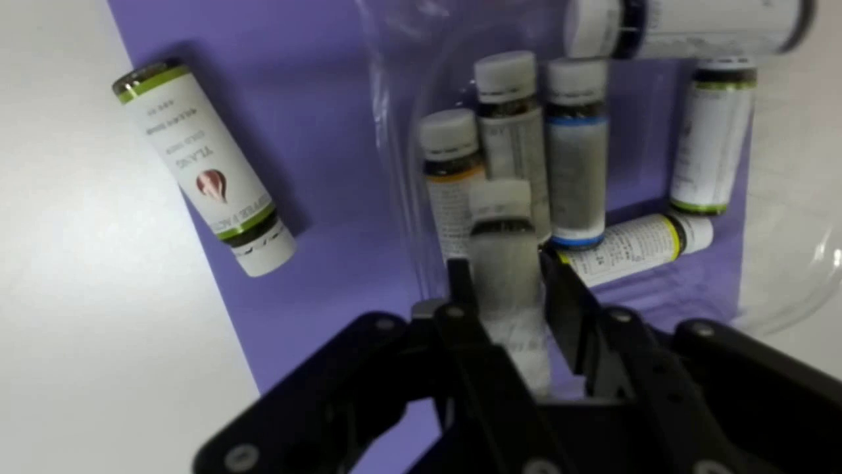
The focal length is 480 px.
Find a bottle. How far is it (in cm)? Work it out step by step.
Location: (159, 91)
Endpoints: (142, 67), (279, 265)
Size in the image = √((279 - 142)² + (265 - 67)²) = 241 px
True size ≈ 8.0 cm
Distance = focal length · true size / size in the image = 480 · 8.0 / 241 = 15.9 cm
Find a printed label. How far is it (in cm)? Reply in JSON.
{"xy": [513, 135], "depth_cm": 17.2}
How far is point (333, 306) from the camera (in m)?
0.216
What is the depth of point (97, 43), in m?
0.161
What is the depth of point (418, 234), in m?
0.214
